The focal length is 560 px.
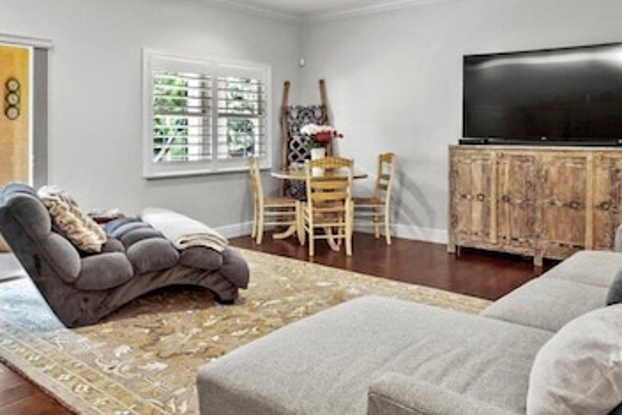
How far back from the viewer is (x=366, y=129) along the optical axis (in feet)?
22.6

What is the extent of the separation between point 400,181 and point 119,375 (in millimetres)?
4567

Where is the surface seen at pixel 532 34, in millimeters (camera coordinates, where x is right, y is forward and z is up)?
(2174, 5694, 1743)

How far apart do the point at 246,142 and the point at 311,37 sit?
1.74m

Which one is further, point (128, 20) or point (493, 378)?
point (128, 20)

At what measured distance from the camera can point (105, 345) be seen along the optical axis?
10.1 ft

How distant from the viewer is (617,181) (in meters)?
5.03

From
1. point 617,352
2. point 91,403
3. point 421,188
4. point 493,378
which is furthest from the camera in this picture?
point 421,188

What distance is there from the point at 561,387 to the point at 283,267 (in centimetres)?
367

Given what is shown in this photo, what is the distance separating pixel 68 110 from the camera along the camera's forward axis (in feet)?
15.1

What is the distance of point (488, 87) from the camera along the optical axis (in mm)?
5833

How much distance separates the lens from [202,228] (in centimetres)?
388

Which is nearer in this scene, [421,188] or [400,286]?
[400,286]

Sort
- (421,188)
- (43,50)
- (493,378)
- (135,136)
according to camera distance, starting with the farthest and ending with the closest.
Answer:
(421,188) → (135,136) → (43,50) → (493,378)

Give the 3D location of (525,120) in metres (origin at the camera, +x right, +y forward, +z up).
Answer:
(2.05, 5.65, 0.87)

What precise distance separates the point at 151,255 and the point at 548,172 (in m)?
3.66

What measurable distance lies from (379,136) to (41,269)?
14.7 ft

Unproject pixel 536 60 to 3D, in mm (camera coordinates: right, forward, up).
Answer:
(2135, 5542, 1433)

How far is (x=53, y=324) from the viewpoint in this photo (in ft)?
11.1

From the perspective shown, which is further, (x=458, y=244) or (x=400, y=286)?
(x=458, y=244)

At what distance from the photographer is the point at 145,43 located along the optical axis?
523 cm

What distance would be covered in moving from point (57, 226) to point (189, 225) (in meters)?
0.95

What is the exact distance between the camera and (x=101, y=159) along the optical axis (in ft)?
16.2
